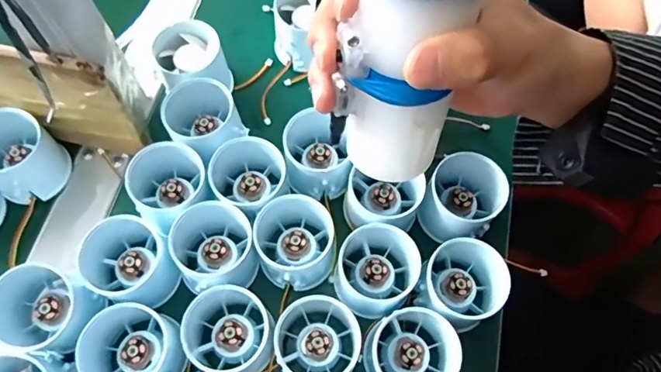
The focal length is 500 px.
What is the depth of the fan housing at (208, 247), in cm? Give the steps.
Edges: (200, 202), (200, 293)
True size ~ 6.1 cm
Size in pixels = 293 - 202 = 91 px
Depth = focal length * true size / size in pixels = 500 * 6.1 / 91 = 33.5 cm
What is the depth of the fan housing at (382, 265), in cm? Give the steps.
Edges: (376, 223), (376, 319)
True size ~ 6.5 cm
Size in pixels = 319 - 223 = 96 px
Depth = focal length * true size / size in pixels = 500 * 6.5 / 96 = 33.9 cm
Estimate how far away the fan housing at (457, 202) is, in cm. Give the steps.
Edges: (422, 201), (508, 201)
True size ~ 6.2 cm
Size in pixels = 508 - 422 = 86 px
Depth = focal length * true size / size in pixels = 500 * 6.2 / 86 = 36.0 cm
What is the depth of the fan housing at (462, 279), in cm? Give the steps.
Edges: (489, 244), (442, 315)
True size ~ 5.8 cm
Size in pixels = sqrt((489 - 442)**2 + (315 - 244)**2) = 85 px
Depth = focal length * true size / size in pixels = 500 * 5.8 / 85 = 34.1 cm
